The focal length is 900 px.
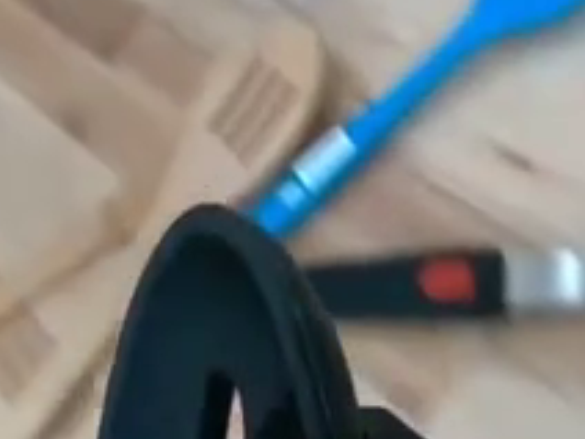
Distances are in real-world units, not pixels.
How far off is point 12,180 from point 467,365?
0.30 metres

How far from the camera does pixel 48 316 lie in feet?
1.53

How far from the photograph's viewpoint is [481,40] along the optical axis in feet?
1.15

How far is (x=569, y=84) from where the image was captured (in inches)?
13.39

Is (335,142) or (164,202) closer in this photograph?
(335,142)

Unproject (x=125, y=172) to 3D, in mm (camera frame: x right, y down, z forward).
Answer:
(-86, -23, 458)

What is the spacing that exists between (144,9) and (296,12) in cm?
10.2

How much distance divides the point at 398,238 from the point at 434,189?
0.079 ft

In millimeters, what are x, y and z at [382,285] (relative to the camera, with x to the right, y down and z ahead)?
(33, 25, 336)

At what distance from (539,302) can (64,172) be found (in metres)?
0.28

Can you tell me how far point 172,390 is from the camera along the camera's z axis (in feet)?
0.50

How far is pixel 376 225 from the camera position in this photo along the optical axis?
1.211ft

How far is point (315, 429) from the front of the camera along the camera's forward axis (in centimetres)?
8.8

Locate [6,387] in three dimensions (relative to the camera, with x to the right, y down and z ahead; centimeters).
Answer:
(-15.3, 9.0, 46.8)

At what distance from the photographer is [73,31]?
516 mm

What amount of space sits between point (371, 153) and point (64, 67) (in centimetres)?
21.6

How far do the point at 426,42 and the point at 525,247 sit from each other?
10.0cm

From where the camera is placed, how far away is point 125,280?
0.44m

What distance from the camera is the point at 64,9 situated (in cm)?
52.6
